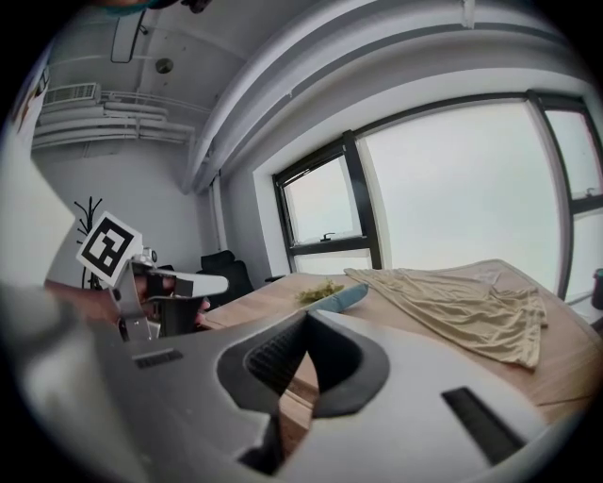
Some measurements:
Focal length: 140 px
**Question:** Who's closer to the camera, the surface at (281,166) or the surface at (407,158)?
**Answer:** The surface at (407,158)

**Question:** Who's closer to the camera, the surface at (200,214) or the surface at (388,243)?
**Answer:** The surface at (388,243)

**Question:** Who's closer to the camera, the surface at (412,159) or the surface at (252,187)?
**Answer:** The surface at (412,159)

**Question:** How far does the surface at (275,256) lie from the point of view of this shot?
**Answer:** 1.43 m

**Question:** Please determine how far apart the surface at (281,166) and the surface at (252,187) are.
**Answer:** 0.37 m

